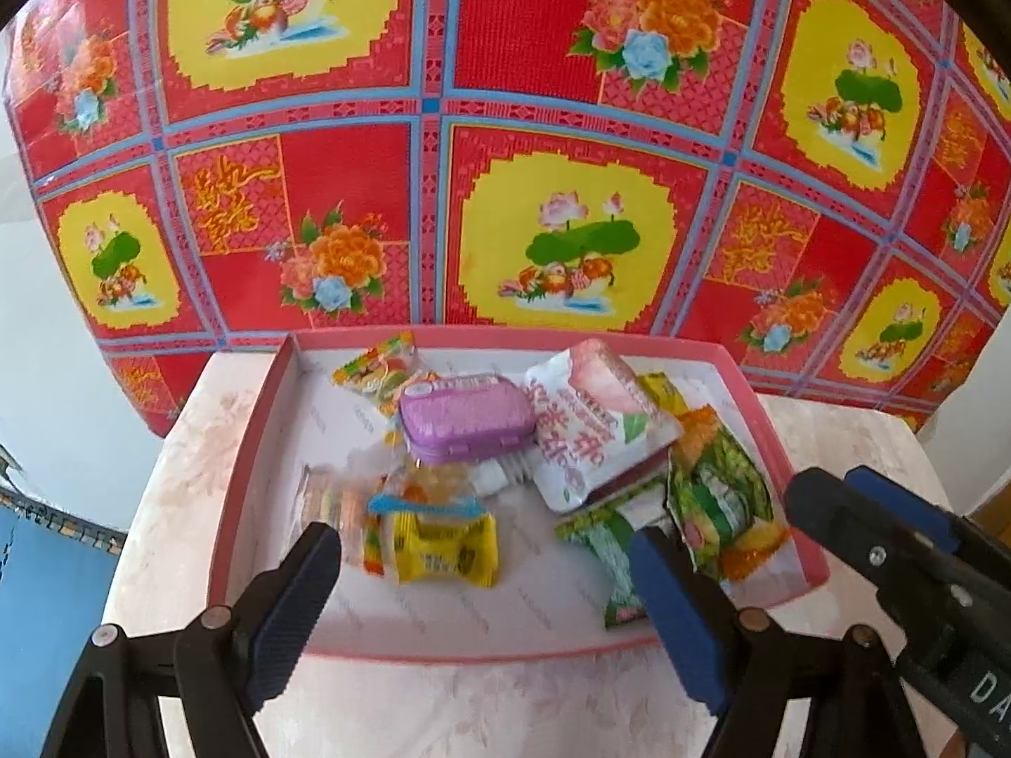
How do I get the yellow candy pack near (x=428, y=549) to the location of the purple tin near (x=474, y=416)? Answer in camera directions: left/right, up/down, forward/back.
right 1 inch; up 2 inches; forward 1 inch

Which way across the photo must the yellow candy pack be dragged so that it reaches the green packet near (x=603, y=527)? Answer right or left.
right

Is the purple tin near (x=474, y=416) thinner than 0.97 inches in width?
no

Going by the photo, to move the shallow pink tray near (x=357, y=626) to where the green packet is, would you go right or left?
right

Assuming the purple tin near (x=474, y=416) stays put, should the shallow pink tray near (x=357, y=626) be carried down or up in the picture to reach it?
up

